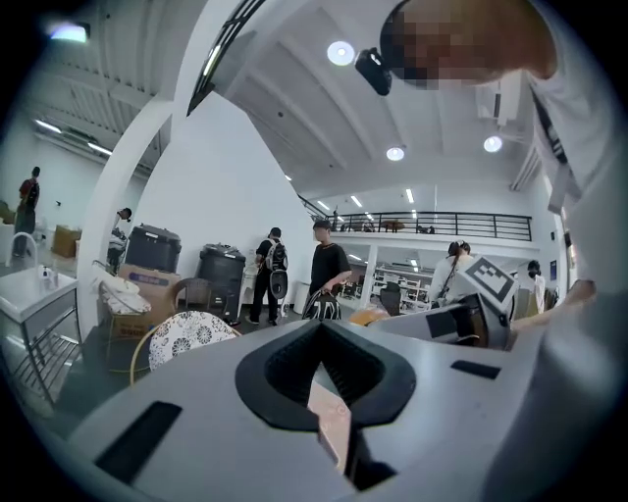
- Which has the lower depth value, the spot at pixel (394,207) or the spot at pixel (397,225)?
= spot at pixel (397,225)
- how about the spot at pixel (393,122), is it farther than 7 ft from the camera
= Yes
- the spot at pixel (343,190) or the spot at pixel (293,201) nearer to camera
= spot at pixel (293,201)
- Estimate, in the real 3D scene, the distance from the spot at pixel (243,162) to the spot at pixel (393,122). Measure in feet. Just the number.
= 16.4
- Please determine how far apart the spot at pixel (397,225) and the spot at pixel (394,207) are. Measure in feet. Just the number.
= 9.2
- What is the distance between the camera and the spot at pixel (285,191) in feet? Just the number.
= 10.2
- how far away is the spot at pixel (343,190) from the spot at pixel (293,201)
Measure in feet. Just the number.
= 14.4
